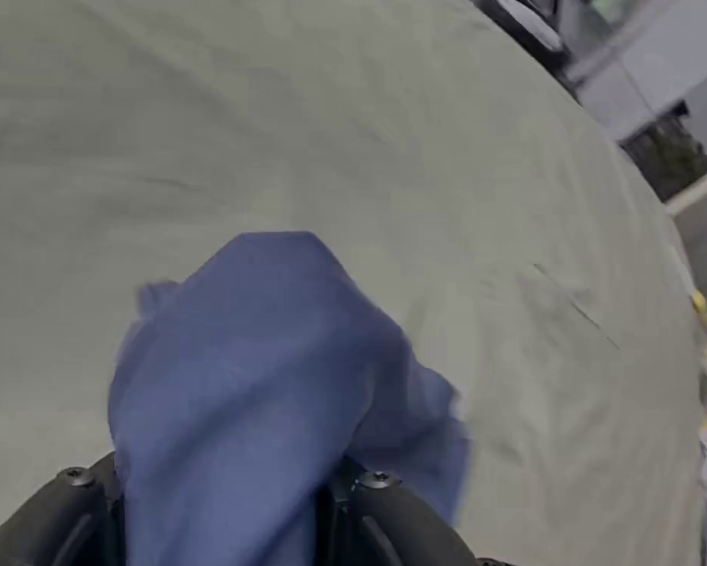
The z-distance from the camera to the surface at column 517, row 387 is 35 centimetres.
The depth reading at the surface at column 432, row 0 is 69 centimetres.
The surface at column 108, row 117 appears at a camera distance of 22 centimetres.
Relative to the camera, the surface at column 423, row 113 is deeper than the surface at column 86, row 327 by 27 centimetres.
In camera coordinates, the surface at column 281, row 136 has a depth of 30 centimetres.
